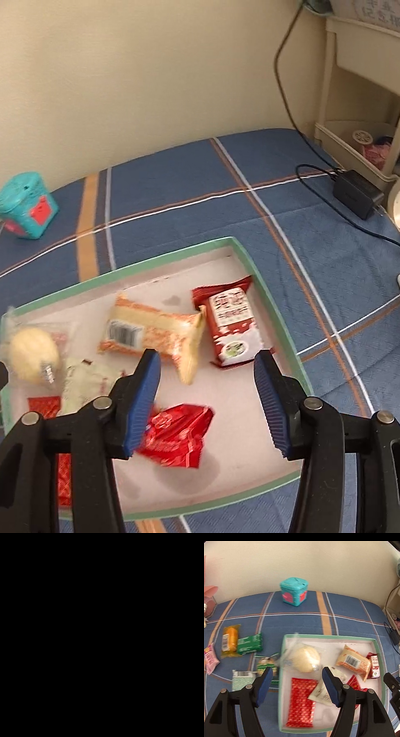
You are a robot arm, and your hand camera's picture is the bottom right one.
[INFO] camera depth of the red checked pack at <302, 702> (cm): 16.6
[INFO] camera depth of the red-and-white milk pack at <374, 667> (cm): 19.5
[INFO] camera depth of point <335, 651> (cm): 23.9
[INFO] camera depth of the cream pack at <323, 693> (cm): 16.6
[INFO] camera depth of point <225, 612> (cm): 31.3
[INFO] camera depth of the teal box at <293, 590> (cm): 26.3
